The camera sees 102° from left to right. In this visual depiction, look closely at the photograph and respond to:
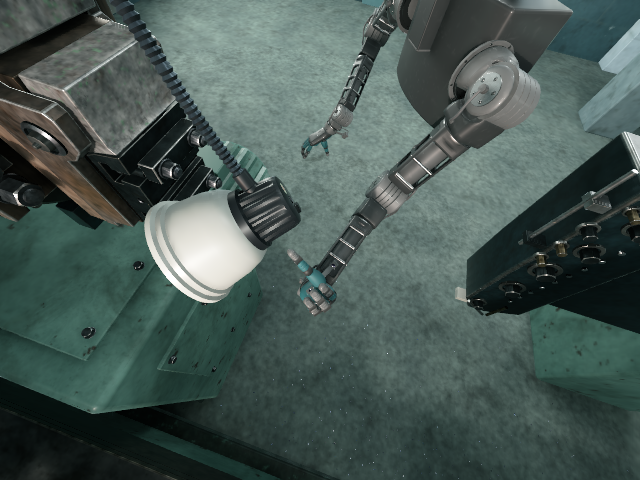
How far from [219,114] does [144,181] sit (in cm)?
240.2

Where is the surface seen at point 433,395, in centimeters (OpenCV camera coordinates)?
(63.9, 87.5, 146.4)

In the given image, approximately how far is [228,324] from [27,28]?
100.9 centimetres

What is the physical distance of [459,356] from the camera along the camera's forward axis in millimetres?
1582

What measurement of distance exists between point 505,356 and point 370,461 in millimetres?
1023

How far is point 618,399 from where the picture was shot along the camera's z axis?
1.403 meters

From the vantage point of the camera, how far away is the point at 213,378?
3.881 feet

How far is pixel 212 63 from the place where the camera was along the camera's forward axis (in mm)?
2853

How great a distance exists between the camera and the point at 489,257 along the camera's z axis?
3.314ft

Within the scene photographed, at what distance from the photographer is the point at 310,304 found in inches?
17.18

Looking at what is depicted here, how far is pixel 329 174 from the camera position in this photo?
87.10 inches

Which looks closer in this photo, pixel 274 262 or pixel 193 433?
pixel 193 433

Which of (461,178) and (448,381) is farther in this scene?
(461,178)

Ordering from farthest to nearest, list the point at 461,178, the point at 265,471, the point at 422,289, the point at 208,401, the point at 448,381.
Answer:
the point at 461,178 > the point at 422,289 > the point at 448,381 > the point at 208,401 > the point at 265,471

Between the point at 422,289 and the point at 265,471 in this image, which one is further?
the point at 422,289

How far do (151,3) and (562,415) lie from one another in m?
5.746

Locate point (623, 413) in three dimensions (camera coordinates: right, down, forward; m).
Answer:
(1.765, 1.009, 1.513)

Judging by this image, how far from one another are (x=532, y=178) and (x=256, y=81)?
2.905 m

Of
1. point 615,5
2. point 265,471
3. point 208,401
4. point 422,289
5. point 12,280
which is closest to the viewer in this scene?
point 12,280

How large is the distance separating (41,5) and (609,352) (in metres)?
2.075

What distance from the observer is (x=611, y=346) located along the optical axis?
1220mm

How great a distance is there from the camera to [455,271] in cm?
186.8

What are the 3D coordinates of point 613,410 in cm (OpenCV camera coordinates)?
(171.0, 99.3, 151.5)
